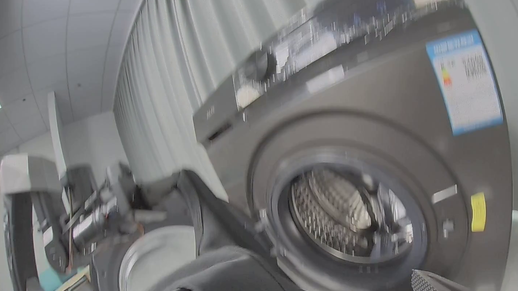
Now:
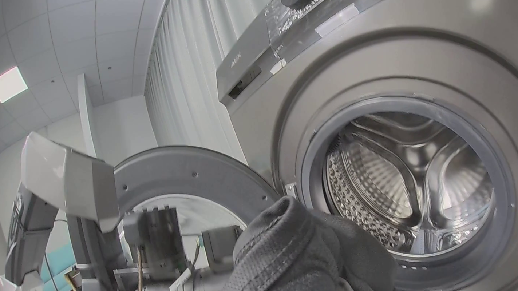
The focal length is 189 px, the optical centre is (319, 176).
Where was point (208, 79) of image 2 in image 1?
[179, 100]
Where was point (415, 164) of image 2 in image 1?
[369, 183]
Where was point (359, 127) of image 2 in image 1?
hidden
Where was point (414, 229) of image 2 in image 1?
[375, 235]
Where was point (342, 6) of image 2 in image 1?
[292, 87]
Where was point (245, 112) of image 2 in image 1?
[222, 155]
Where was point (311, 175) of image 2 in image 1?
[278, 206]
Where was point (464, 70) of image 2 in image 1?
[381, 138]
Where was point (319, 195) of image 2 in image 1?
[288, 219]
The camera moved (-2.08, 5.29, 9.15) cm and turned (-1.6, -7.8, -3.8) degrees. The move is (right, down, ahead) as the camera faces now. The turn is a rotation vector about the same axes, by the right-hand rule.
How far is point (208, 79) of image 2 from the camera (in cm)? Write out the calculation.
In image 1: (179, 100)
Lens distortion: too large to triangulate
Estimated depth ≈ 125.8 cm
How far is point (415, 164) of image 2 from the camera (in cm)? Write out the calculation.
In image 1: (369, 183)
Lens distortion: too large to triangulate
Estimated depth ≈ 47.6 cm
